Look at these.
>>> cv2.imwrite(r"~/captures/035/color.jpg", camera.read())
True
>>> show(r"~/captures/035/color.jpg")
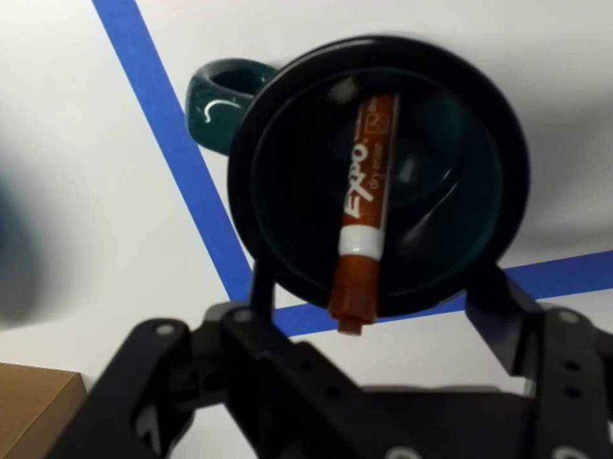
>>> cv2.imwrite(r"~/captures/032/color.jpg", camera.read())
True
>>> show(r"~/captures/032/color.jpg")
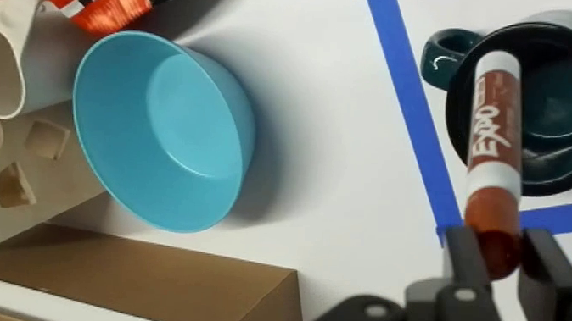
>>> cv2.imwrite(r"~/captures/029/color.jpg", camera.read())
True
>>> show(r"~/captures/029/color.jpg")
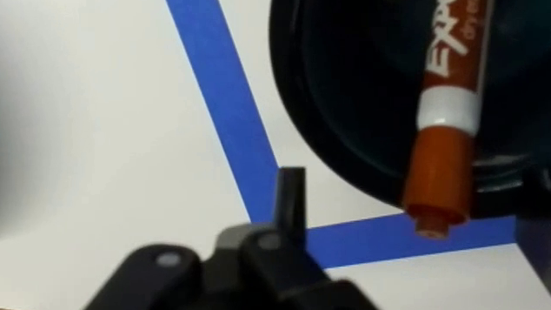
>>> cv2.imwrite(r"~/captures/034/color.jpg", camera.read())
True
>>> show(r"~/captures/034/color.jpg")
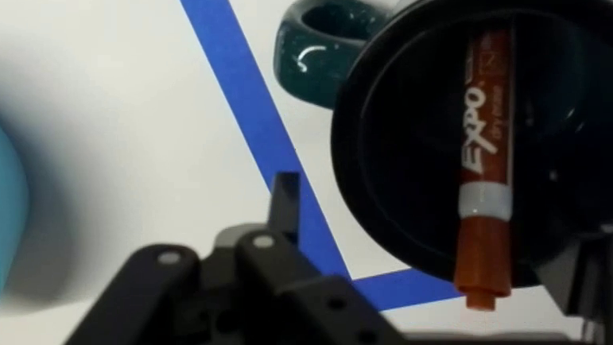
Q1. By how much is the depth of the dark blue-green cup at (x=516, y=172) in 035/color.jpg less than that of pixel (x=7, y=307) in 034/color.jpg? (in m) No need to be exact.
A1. 0.25 m

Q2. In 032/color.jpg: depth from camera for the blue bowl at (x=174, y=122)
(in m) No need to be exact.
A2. 0.62 m

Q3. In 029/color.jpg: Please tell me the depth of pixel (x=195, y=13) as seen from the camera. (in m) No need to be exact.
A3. 0.27 m

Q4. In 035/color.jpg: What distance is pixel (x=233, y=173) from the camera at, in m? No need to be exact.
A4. 0.17 m

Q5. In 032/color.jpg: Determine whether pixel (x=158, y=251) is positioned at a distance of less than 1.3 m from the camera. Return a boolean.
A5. true

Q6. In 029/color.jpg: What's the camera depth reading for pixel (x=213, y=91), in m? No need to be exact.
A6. 0.29 m

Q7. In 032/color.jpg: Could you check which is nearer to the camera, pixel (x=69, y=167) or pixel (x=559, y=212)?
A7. pixel (x=559, y=212)

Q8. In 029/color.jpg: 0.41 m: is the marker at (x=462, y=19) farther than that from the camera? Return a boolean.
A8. false

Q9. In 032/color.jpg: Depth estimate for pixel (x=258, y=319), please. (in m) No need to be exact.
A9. 0.56 m

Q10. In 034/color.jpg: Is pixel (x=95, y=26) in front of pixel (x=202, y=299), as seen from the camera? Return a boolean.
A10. false

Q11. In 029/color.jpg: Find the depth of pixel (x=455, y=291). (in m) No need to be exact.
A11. 0.30 m

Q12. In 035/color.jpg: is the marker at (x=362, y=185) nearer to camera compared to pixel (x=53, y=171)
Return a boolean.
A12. true

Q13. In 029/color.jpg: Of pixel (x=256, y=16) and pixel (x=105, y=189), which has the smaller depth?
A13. pixel (x=256, y=16)

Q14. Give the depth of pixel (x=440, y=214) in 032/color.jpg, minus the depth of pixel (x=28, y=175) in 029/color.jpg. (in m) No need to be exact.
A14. 0.16 m

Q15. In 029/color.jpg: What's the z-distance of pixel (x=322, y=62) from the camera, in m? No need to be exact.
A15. 0.18 m

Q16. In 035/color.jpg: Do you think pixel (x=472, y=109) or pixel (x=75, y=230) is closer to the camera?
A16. pixel (x=472, y=109)

